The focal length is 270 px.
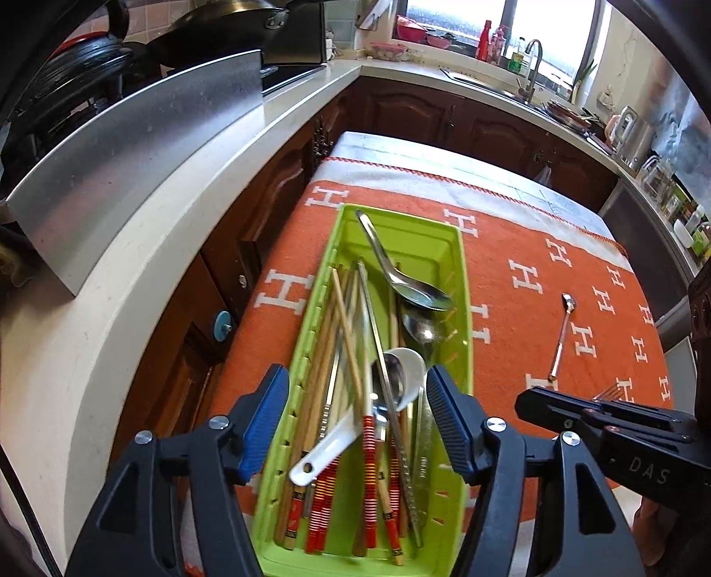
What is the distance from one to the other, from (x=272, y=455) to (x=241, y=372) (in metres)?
0.083

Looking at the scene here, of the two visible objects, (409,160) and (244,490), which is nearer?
(244,490)

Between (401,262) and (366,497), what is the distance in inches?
8.41

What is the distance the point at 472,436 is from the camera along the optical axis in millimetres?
70

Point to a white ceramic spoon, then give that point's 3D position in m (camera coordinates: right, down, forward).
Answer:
(414, 371), at (0.043, 0.050, 0.188)

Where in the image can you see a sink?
(484, 85)

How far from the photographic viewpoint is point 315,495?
14.7 cm

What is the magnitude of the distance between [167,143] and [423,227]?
9.96 inches

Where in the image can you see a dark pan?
[231, 31]

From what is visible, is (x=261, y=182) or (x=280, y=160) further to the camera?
(x=280, y=160)

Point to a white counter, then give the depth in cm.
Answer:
[133,275], 12.4 cm

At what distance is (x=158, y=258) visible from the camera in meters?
0.140

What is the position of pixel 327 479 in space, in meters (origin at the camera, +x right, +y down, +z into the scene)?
(-0.018, 0.118, 0.155)

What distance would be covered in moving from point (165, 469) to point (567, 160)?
48.04 inches

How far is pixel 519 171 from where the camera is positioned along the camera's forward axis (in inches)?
31.70

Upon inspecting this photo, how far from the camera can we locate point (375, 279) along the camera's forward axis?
25.5cm

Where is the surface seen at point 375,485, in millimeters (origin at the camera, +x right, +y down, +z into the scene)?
(13, 114, 143)

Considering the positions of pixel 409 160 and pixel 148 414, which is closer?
pixel 148 414

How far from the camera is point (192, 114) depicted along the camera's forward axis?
0.588ft

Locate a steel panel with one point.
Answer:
[133,147]

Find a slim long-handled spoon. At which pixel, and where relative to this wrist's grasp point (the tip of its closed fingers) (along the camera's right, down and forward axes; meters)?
[562,333], offset (0.238, 0.001, 0.113)

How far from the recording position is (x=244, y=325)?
0.222m

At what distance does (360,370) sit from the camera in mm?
193
